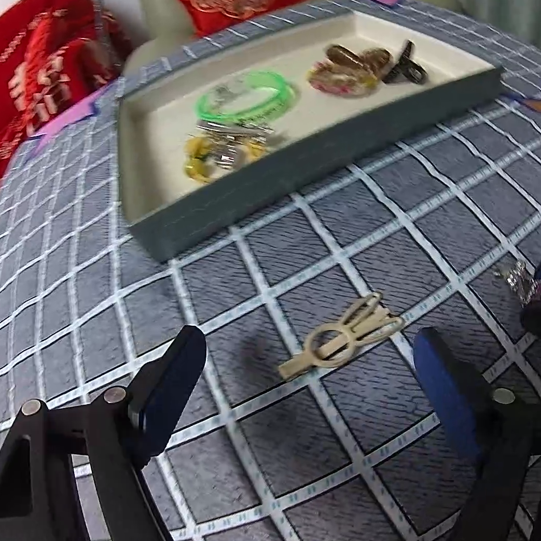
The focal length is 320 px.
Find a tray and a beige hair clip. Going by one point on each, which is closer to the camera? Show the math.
Tray: at (320, 170), depth ~ 18.2 cm
Beige hair clip: at (342, 337), depth ~ 13.0 cm
Depths: 13.0 < 18.2
Answer: beige hair clip
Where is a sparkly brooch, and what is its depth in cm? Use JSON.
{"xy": [520, 280], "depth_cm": 13.0}
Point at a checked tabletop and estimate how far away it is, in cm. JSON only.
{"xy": [408, 212], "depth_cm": 16.4}
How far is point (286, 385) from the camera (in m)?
0.12
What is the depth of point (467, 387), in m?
0.07
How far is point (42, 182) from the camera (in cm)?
26.4
